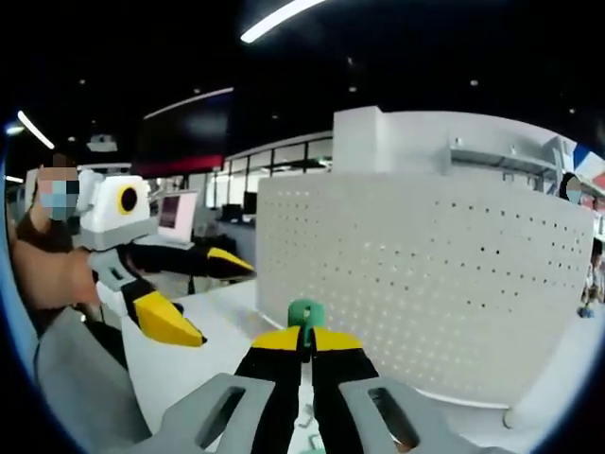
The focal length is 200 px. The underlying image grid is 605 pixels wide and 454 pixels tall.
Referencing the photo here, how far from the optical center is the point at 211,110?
598 millimetres

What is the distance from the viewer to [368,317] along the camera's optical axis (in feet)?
1.019

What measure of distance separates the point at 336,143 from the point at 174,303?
284.7 cm

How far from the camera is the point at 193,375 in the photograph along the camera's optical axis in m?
0.260

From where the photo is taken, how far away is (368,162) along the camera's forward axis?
2459 millimetres

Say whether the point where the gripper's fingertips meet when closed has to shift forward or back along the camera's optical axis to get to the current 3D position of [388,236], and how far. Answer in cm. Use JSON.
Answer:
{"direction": "forward", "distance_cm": 15.3}

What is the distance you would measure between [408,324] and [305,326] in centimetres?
23.5

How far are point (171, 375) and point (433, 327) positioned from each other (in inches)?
18.29

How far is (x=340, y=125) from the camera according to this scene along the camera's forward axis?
2.641 metres

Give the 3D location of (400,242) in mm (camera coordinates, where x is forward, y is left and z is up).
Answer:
(270, -138, -13)

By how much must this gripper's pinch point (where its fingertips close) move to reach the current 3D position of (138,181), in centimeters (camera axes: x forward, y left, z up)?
(0.9, 17.2, 10.6)

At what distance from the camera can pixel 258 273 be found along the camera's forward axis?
50.5 cm

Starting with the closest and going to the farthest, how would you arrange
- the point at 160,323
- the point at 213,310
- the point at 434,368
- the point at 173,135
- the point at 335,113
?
the point at 160,323 < the point at 434,368 < the point at 213,310 < the point at 173,135 < the point at 335,113

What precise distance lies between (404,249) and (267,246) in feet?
1.025

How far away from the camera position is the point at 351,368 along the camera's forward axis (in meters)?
0.064

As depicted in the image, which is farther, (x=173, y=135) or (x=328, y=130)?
(x=328, y=130)

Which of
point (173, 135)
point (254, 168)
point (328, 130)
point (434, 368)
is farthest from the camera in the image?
point (254, 168)

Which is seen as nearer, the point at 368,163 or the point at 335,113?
the point at 368,163

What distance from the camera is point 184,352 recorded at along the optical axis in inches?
12.42

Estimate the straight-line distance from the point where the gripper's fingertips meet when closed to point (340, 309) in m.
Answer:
0.240

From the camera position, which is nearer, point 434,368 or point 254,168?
point 434,368

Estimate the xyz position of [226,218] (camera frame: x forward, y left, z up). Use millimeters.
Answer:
(2774, 1169, 234)

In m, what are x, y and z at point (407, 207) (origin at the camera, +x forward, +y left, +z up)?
(0.258, -0.145, 0.037)

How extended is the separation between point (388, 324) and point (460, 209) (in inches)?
8.27

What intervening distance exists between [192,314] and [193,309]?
0.088 feet

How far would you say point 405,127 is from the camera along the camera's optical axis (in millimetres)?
2246

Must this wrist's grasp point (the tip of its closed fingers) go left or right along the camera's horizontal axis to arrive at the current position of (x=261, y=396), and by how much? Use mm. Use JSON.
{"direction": "left", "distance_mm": 25}
